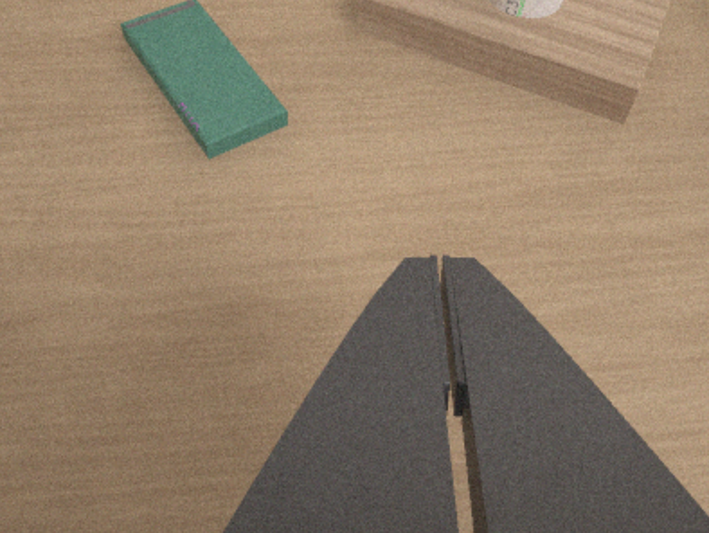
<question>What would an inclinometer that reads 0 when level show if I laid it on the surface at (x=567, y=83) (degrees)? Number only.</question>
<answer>90</answer>
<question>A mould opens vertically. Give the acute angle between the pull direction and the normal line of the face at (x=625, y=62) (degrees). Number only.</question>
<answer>0</answer>
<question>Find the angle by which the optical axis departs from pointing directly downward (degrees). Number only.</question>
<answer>33</answer>
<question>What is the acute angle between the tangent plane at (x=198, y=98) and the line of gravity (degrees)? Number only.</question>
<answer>90</answer>
